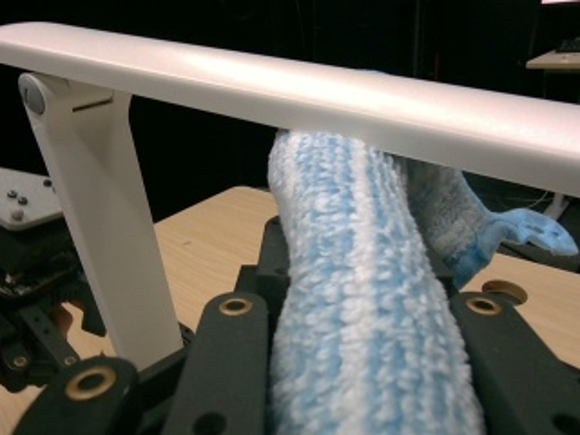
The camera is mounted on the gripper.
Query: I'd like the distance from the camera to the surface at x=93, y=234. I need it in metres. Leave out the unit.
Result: 0.2
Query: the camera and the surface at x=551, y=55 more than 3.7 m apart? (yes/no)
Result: no
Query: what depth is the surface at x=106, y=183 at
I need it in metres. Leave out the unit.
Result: 0.2
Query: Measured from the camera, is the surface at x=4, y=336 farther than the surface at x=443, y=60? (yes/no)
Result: no
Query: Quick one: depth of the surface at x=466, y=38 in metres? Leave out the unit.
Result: 1.9
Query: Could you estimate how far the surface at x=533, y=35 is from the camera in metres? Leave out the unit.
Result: 1.6
